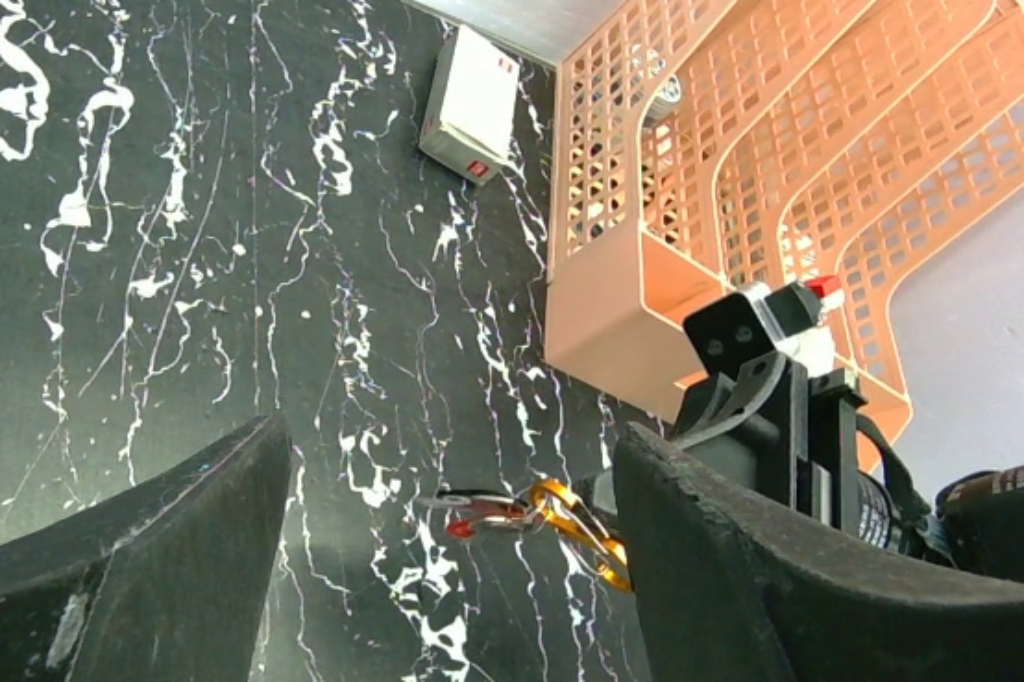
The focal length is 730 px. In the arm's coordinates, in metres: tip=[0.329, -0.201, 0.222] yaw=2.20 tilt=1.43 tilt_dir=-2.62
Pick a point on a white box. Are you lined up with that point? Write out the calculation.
White box: at (466, 128)
Spot straight below the gripper: (153, 599)
Error right in the picture ≈ 0.126 m
Error up in the picture ≈ 0.311 m
Picture right, in the arm's axes = (cos(yaw), sin(yaw)) = (cos(2.20), sin(2.20)) = (-0.589, 0.808)
Picture up, in the arm's axes = (-sin(yaw), cos(yaw)) = (-0.808, -0.589)
Move = error right × picture right + error up × picture up = 0.126 × (-0.589, 0.808) + 0.311 × (-0.808, -0.589) = (-0.326, -0.081) m
New position = tip + move = (0.329, -0.201) + (-0.326, -0.081) = (0.003, -0.282) m
Length of the move = √((-0.326)² + (-0.081)²) = 0.336 m
Lined up (within 0.02 m)? 0.336 ≥ 0.02, so no
